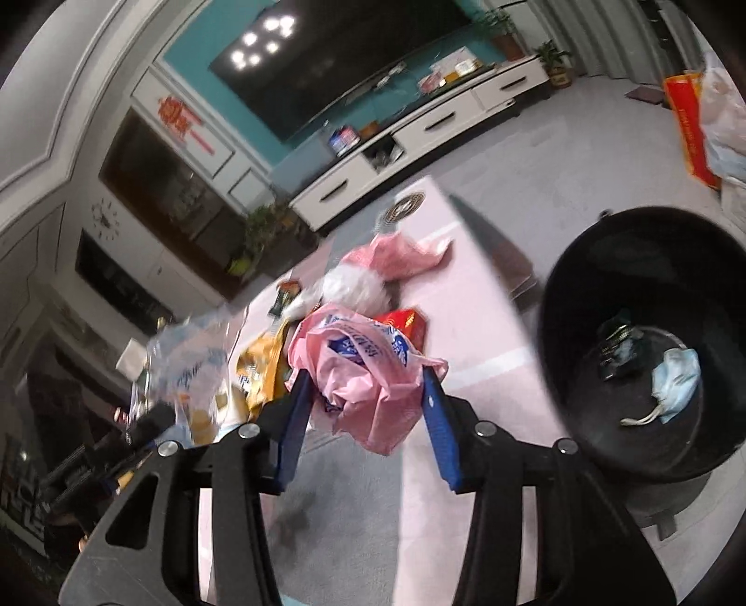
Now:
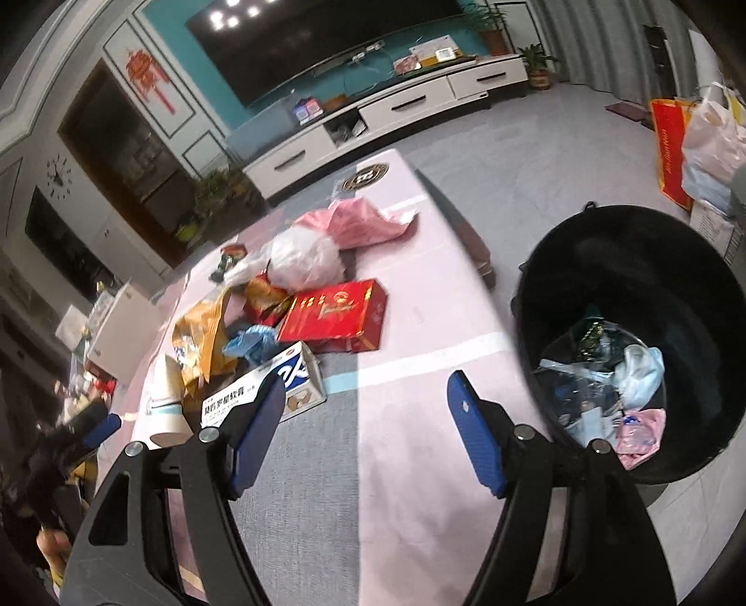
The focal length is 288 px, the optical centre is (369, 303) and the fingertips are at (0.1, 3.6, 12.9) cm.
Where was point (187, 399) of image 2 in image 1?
[252, 421]
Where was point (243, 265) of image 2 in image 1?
[298, 300]
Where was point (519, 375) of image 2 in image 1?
[541, 383]
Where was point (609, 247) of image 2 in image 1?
[628, 254]
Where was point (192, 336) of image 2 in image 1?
[256, 366]
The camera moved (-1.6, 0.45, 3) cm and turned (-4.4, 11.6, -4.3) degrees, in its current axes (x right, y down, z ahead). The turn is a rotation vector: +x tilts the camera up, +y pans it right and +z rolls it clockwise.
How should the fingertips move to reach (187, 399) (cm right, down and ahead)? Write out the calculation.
In image 1: (252, 421)
Lens distortion: too large to triangulate
Estimated depth ≈ 26.5 cm
Right of the camera ≈ -20.6 cm
Down from the camera ≈ 10.8 cm
From the fingertips = (right, down, depth) - fingertips = (-20.6, 10.8, 26.5) - (0.1, 3.6, 12.9) = (-20.7, 7.2, 13.6) cm
Is that point where the fingertips would close? no
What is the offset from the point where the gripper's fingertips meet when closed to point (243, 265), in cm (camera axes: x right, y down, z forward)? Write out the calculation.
In image 1: (298, 300)
Lens distortion: too large to triangulate
Estimated depth ≈ 26.5 cm
Right of the camera ≈ -12.5 cm
Down from the camera ≈ -3.8 cm
From the fingertips = (right, down, depth) - fingertips = (-12.5, -3.8, 26.5) - (0.1, 3.6, 12.9) = (-12.6, -7.4, 13.6) cm
Is that point where the fingertips would close? no
